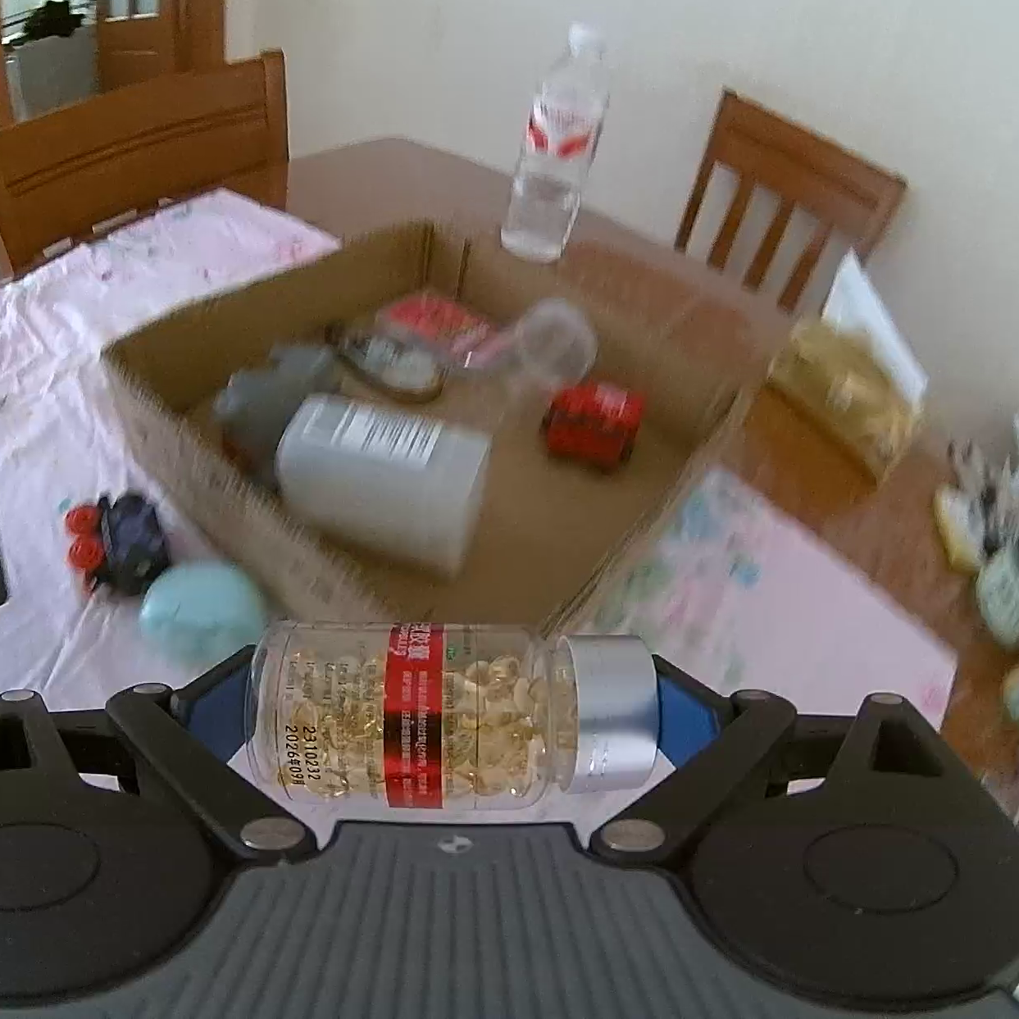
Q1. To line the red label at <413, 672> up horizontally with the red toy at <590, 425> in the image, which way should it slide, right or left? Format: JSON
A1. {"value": "right"}

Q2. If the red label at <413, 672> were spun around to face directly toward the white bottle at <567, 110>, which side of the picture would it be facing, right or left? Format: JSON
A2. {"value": "right"}

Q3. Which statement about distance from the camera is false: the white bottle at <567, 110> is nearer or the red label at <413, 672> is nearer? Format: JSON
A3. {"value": "the white bottle is nearer"}

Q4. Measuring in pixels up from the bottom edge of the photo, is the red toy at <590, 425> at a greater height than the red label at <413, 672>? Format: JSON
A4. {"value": "yes"}

